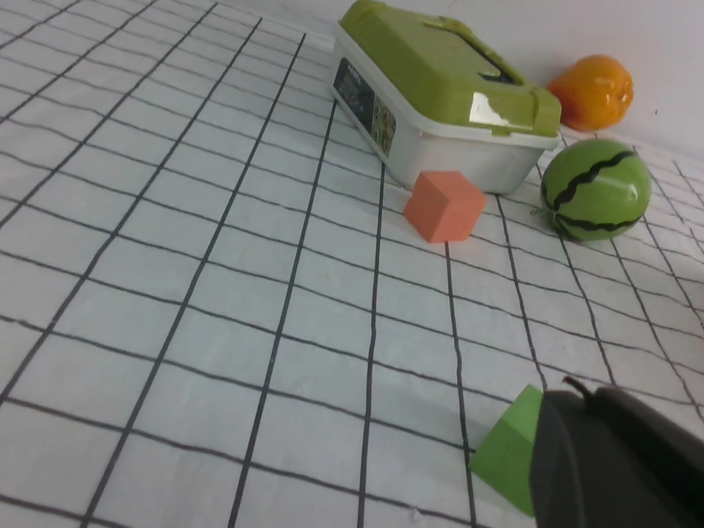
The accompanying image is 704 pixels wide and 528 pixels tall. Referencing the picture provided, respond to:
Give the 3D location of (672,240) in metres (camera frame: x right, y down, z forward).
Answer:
(0.273, -0.020, 0.580)

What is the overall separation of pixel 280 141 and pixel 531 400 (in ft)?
0.905

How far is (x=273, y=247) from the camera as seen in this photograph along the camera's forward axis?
1.228 ft

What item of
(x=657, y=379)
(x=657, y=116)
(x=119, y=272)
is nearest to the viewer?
(x=119, y=272)

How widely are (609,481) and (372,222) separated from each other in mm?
347

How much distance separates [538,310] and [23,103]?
0.345 meters

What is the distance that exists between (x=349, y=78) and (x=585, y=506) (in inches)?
19.38

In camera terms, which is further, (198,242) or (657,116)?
(657,116)

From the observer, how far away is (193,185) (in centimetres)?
39.8

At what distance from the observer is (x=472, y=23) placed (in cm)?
71.2

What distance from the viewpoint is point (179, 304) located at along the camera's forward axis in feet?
1.025

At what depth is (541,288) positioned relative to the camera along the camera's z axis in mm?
438

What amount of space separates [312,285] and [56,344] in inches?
5.33

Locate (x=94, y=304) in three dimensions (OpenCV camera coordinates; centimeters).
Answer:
(-11.6, 1.8, 29.4)

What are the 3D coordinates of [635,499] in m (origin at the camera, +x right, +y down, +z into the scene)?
(0.037, 0.030, 0.087)

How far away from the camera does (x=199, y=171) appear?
41.2 cm

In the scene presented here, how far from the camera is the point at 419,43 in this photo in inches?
19.07

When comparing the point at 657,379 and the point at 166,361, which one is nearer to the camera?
the point at 166,361

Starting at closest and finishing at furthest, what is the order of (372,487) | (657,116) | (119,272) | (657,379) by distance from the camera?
1. (372,487)
2. (119,272)
3. (657,379)
4. (657,116)

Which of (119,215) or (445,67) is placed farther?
(445,67)

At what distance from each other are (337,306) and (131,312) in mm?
107

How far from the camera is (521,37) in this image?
71.6 centimetres

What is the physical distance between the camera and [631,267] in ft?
1.670
